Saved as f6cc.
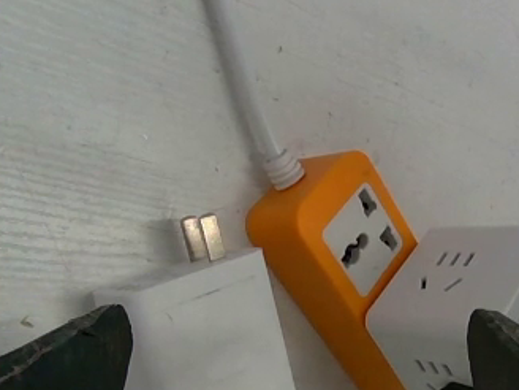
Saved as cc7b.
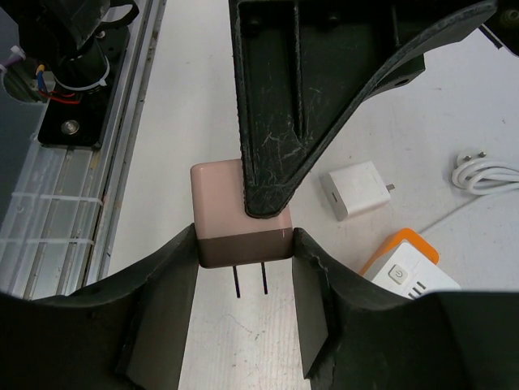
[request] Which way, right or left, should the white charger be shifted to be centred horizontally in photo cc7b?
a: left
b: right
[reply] a: left
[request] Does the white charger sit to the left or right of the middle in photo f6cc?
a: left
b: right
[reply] b: right
